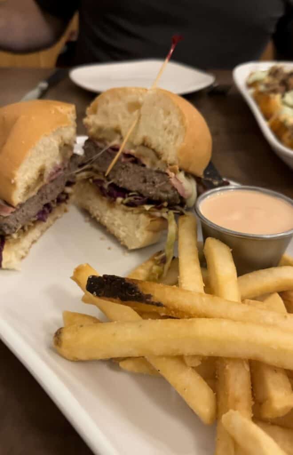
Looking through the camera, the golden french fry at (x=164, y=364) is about 27.1 centimeters away.
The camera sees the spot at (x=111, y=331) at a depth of 27.2 centimeters.
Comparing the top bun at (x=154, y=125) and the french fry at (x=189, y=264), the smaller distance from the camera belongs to the french fry.
